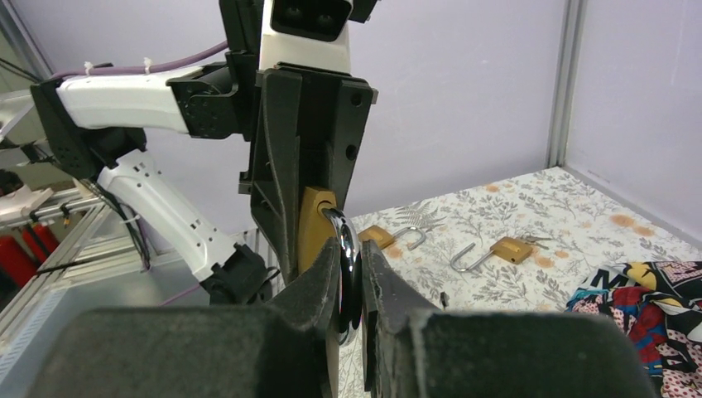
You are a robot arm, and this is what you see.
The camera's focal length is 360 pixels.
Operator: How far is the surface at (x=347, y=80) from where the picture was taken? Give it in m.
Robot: 0.220
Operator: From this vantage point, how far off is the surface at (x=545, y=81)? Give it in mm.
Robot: 817
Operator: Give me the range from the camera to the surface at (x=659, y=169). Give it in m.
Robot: 0.655
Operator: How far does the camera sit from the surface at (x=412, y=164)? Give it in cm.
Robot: 85.8
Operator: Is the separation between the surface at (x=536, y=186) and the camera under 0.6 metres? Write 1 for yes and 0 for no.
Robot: 0
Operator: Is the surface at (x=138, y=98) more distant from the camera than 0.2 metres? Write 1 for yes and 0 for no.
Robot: 1
